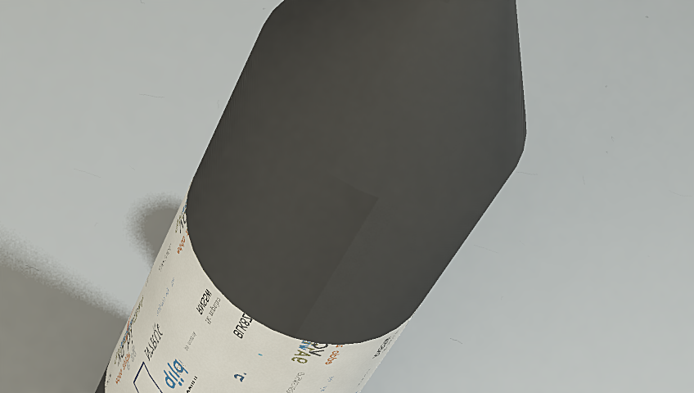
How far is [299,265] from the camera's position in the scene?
0.501 meters

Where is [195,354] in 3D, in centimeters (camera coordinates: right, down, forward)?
(-5.1, 5.3, 55.5)

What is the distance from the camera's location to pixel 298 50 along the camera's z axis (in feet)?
1.556

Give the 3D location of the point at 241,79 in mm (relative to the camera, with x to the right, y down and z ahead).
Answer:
(-32, -36, 502)

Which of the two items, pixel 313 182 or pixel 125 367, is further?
pixel 125 367

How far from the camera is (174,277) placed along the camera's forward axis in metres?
0.551

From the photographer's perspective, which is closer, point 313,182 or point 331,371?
point 313,182

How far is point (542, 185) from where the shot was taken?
83.2 cm

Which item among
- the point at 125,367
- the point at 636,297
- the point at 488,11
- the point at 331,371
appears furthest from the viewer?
the point at 636,297

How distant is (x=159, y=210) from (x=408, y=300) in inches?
9.37

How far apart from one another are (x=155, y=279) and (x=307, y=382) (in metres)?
0.067

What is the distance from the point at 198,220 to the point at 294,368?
5.9 centimetres

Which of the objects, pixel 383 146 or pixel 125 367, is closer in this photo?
pixel 383 146

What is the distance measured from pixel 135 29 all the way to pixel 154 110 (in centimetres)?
5.1

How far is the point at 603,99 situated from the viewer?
2.911ft

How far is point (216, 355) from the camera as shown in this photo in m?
0.548

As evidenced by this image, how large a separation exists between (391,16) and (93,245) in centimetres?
29.5

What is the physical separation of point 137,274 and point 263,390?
175mm

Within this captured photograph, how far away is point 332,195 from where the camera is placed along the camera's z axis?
18.72 inches

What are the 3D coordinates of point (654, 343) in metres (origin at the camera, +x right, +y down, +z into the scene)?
(0.148, 0.071, 0.794)

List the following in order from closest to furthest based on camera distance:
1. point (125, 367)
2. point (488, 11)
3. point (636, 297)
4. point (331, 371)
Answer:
point (488, 11) → point (331, 371) → point (125, 367) → point (636, 297)

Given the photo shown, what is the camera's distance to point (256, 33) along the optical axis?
32.52 inches

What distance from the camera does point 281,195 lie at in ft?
1.596
